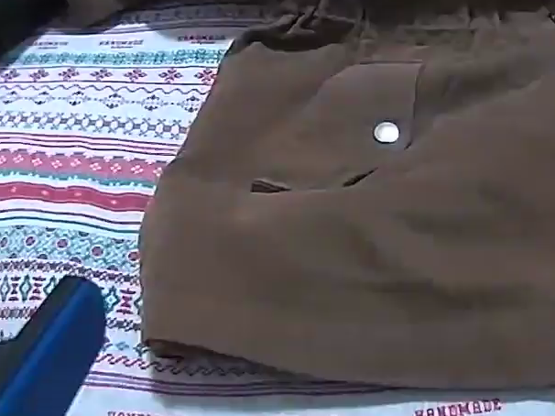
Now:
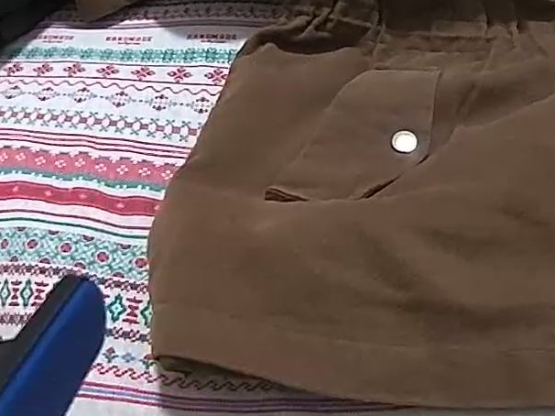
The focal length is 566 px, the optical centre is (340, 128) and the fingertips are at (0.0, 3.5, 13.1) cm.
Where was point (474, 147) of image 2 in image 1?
[455, 136]
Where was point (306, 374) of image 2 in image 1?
[291, 357]
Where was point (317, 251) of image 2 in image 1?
[300, 239]
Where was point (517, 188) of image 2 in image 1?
[497, 173]
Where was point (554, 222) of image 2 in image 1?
[534, 205]
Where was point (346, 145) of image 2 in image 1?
[330, 137]
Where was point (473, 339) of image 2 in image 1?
[454, 321]
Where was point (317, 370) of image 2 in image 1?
[301, 353]
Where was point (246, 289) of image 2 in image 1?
[231, 277]
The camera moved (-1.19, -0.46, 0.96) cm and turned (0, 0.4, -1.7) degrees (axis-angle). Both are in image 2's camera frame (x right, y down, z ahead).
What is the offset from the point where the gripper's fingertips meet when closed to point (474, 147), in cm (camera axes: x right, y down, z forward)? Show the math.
Match in image 1: (455, 136)
Lens distortion: too large to triangulate
Depth by eye ≈ 31.3 cm
Right of the camera ≈ 7.6 cm
Down from the camera ≈ 1.1 cm
From the fingertips = (right, down, depth) - fingertips = (7.6, 1.1, 31.3) - (0.0, 3.5, 13.1) = (7.6, -2.4, 18.2) cm
Between the fingers? no
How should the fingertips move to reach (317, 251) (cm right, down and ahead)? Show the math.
Match in image 1: (300, 239)
Lens distortion: small
Corrected for the turn = (300, 239) rotated by (0, -0.4, 1.7) degrees = (293, 238)
Disparity in x = 293 - 317 = -24 px
Pixels from centre = 293 - 340 = -47 px
Depth = (focal length × move right - pixels from centre × move ahead) / disparity = (566 × (-1.19) - (-47) × 0.96) / (-24) = (-673.54 - (-45.12)) / (-24) = -628.42 / (-24) = 26.2 cm
Right of the camera = (x - centre x) × depth / focal length = (317 - 340) × 26.2 / 566 = -1.1 cm
Down from the camera = (y - centre y) × depth / focal length = (251 - 128) × 26.2 / 566 = 5.7 cm
From the fingertips = (right, down, depth) - fingertips = (-1.1, 5.7, 26.2) - (0.0, 3.5, 13.1) = (-1.1, 2.2, 13.1) cm
Between the fingers? no
